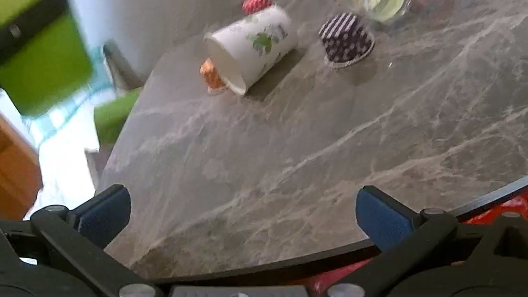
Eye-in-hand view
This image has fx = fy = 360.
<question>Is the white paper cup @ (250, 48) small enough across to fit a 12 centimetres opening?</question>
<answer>yes</answer>
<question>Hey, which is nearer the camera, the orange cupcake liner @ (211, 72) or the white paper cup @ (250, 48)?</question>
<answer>white paper cup</answer>
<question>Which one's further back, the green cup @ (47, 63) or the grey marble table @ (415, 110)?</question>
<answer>grey marble table</answer>
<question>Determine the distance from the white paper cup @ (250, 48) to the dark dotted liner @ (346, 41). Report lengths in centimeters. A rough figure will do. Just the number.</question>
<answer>9</answer>
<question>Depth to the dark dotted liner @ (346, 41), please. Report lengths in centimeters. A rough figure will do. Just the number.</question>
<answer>30</answer>
